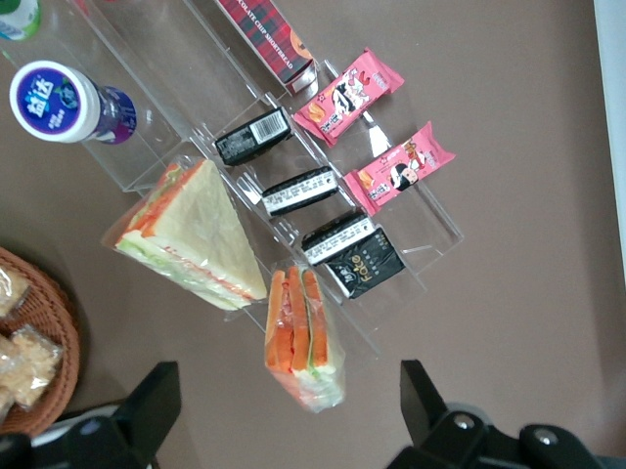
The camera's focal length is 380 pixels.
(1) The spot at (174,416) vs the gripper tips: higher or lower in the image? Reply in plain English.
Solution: In the image, the spot at (174,416) appears lower than the gripper tips.
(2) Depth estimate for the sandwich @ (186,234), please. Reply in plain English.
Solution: 27 centimetres from the camera.
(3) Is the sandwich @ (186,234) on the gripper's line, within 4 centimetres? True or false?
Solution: False
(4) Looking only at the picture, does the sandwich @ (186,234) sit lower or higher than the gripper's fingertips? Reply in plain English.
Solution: In the picture, the sandwich @ (186,234) appears higher than the gripper's fingertips.
